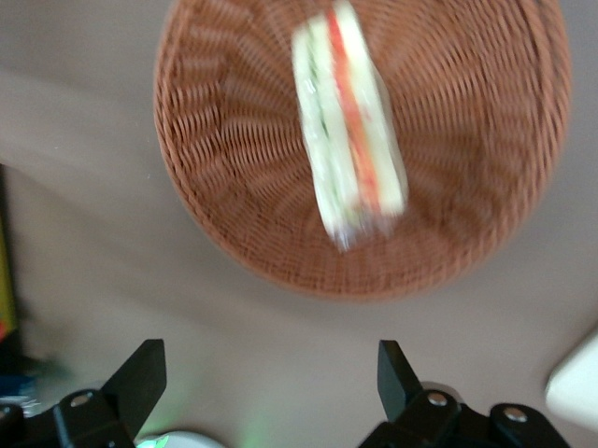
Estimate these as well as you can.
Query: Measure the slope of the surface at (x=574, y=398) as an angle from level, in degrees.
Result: 5°.
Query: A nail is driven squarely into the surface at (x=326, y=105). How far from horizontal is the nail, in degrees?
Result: 51°.
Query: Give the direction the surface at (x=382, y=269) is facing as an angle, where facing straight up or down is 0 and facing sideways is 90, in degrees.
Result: 50°.
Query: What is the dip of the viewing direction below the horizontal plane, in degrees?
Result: 61°.
